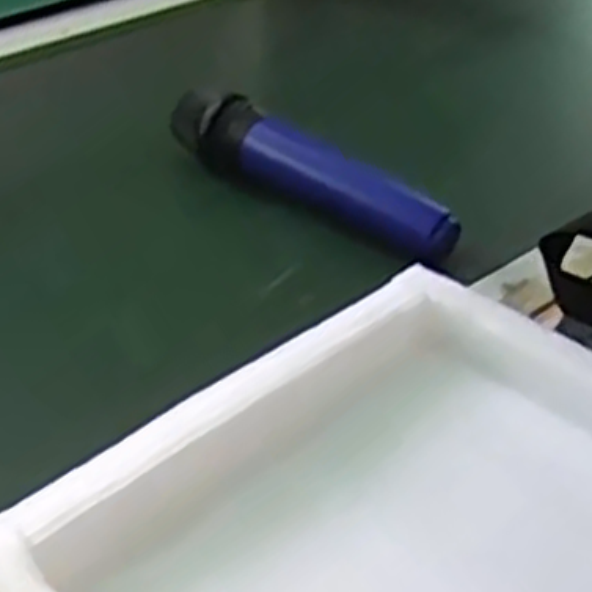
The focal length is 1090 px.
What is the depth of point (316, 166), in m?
0.656
